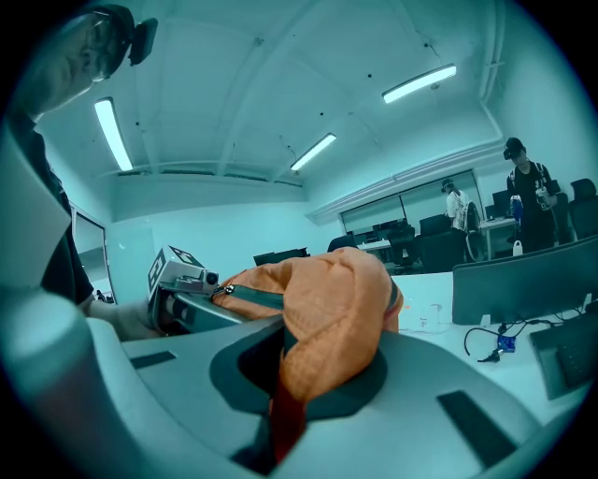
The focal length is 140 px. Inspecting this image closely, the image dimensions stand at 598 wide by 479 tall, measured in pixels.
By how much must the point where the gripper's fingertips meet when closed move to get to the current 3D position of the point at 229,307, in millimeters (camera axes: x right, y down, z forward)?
(-64, 11, 18)

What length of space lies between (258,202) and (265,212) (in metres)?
0.321

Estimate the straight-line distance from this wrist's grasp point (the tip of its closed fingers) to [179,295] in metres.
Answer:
0.143

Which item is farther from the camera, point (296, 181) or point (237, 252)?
point (296, 181)

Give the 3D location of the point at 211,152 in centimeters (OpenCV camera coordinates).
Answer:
(-181.2, -183.2, 231.3)

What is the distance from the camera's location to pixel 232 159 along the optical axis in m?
2.691

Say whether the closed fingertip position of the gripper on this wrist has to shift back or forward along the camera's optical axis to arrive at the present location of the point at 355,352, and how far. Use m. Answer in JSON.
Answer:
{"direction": "back", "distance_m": 0.049}

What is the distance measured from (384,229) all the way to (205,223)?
4.043m

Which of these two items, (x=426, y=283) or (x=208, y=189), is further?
(x=208, y=189)

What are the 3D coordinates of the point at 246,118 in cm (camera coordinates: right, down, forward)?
(-85.3, -195.1, 170.9)

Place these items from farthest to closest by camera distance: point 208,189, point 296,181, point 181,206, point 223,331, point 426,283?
point 296,181, point 208,189, point 181,206, point 426,283, point 223,331

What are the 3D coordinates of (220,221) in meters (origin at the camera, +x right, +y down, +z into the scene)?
(-1.676, -0.455, 2.727)

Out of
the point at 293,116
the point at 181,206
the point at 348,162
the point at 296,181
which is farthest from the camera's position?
the point at 296,181

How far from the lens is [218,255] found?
2.534 meters

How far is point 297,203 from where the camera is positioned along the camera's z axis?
13.179ft

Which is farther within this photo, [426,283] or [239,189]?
[239,189]

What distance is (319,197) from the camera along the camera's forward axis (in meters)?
3.956

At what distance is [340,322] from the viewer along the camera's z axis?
0.224 feet

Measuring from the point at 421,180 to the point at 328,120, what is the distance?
2276 millimetres

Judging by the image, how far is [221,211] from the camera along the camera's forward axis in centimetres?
278.2

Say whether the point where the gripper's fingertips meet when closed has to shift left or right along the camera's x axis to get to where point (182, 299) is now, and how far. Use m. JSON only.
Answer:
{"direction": "left", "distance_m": 0.130}

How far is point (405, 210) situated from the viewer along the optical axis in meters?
2.833

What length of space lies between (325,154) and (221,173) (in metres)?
2.559

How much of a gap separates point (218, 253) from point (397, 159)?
4143 mm

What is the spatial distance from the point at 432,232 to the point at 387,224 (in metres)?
2.207

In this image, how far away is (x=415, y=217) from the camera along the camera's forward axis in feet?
8.808

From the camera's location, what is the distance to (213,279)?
19.4 centimetres
